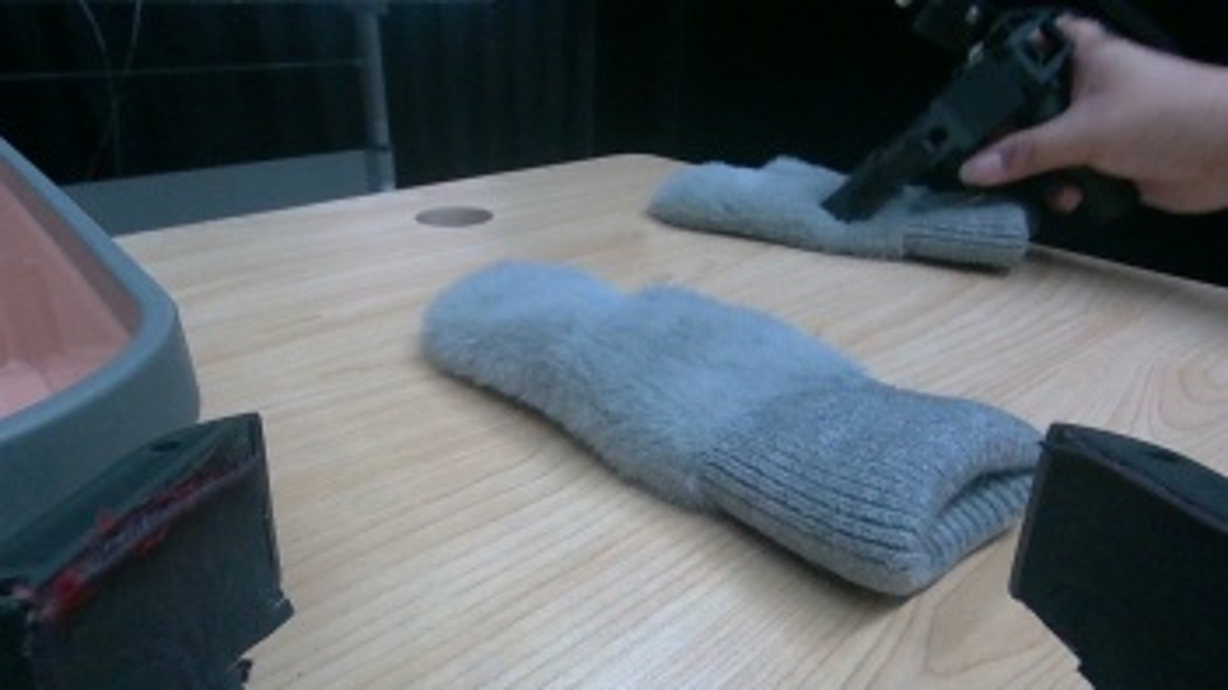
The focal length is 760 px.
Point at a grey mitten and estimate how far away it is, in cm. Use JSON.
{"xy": [876, 474], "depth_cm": 18.0}
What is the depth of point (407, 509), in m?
0.221
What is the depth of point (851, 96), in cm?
83.1
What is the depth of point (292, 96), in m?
1.749
